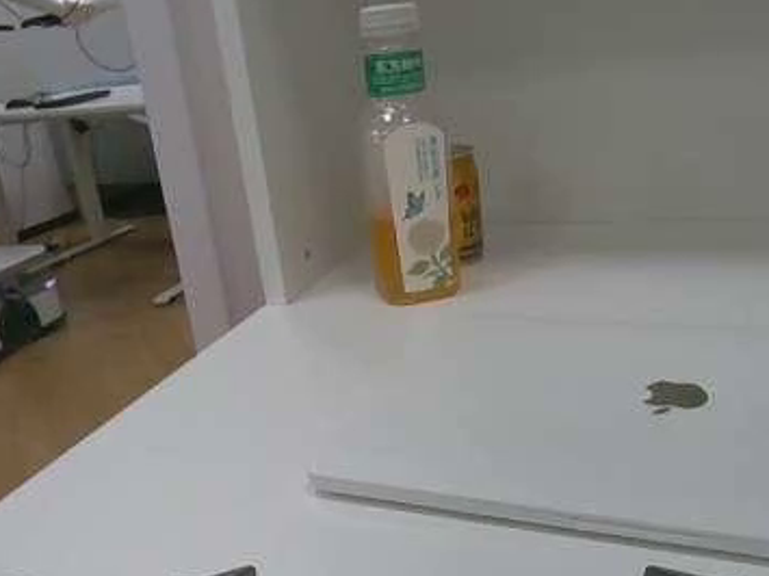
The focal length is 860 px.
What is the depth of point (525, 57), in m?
0.75
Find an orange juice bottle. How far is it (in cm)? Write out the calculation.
Pixel: (408, 148)
Edges: (392, 5), (419, 301)
Span in pixels = sqrt((419 - 392)^2 + (301 - 5)^2) = 297 px
Actual span ≈ 20.0 cm
Depth = focal length * actual span / span in pixels = 860 * 20.0 / 297 = 57.9 cm
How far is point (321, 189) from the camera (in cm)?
70.5
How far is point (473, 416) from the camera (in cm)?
42.6
